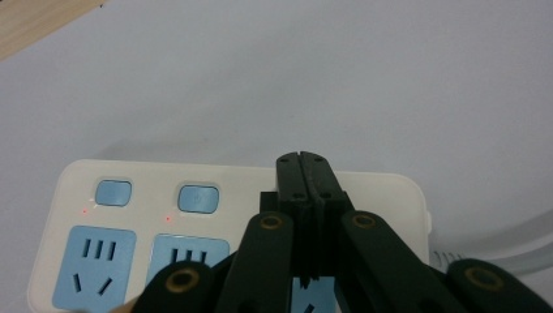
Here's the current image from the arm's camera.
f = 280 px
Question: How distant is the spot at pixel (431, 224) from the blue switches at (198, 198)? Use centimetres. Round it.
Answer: ~11 cm.

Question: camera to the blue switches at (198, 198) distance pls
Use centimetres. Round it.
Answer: ~12 cm.

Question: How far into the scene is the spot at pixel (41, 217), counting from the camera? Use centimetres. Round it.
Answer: ~17 cm.

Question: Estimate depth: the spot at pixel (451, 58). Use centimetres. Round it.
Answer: ~16 cm.

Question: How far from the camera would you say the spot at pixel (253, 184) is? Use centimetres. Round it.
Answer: ~12 cm.

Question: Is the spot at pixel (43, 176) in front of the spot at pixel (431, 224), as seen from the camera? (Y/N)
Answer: N.

